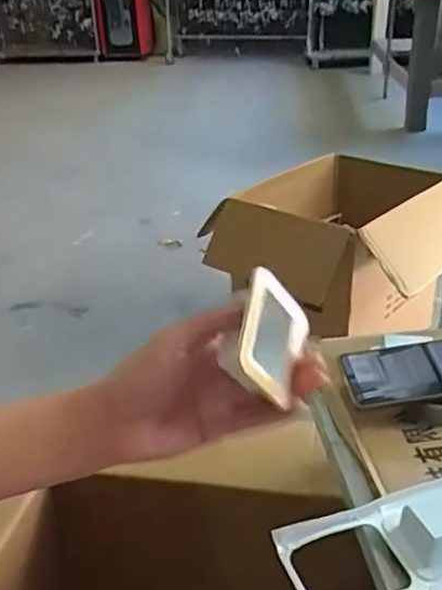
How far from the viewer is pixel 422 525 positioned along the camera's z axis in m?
0.48

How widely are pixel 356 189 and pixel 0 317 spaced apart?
122.9 cm

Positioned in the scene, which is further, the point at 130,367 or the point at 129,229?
the point at 129,229

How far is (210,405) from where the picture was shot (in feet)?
1.38

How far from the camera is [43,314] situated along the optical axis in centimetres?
218.4

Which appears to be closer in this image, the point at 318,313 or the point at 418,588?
the point at 418,588

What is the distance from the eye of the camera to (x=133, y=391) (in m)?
0.40

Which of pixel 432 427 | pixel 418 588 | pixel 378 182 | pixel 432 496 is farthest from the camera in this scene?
pixel 378 182

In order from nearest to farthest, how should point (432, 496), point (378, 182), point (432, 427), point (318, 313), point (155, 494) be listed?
point (432, 496), point (432, 427), point (155, 494), point (318, 313), point (378, 182)

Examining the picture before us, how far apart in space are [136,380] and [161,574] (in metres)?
0.55

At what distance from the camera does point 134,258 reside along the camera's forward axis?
2.48 meters

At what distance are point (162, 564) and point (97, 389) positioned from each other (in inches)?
20.93

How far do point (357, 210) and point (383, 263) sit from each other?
582 mm

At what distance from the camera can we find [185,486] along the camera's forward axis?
2.591 feet

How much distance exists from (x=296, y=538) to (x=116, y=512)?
356mm

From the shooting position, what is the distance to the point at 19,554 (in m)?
0.77

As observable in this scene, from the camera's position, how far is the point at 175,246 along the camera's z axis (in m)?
2.56

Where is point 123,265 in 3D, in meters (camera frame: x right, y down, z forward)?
(-0.377, -0.115, 2.465)

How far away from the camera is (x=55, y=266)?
2446 mm

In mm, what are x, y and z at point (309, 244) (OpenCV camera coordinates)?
(199, -112, 1430)

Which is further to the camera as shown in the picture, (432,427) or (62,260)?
(62,260)

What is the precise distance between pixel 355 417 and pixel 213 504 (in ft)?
0.88

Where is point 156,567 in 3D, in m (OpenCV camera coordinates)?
(-0.087, 0.367, 0.839)
